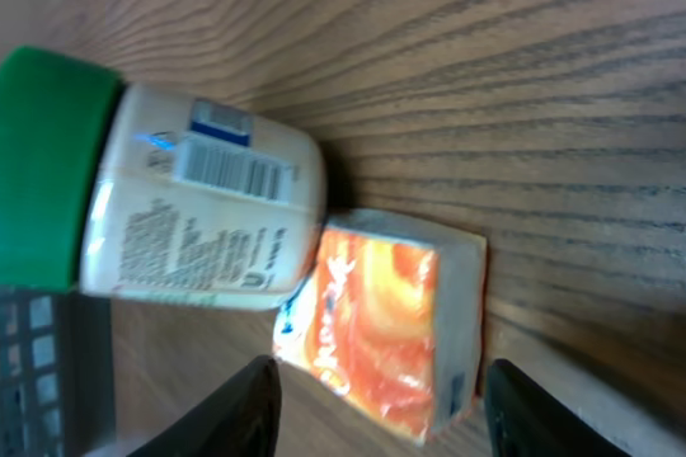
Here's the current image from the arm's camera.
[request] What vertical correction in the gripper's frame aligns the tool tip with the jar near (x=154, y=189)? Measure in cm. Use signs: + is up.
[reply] 3.7
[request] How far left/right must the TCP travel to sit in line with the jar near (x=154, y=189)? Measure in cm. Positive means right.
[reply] -5.8
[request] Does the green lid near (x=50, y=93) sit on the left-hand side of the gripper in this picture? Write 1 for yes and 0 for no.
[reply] 1
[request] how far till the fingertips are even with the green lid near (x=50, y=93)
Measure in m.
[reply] 0.027
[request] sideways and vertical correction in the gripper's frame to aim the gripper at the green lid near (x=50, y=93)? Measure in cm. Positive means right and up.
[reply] -7.9, 6.0
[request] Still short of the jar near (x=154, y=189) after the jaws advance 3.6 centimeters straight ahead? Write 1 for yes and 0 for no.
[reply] 0
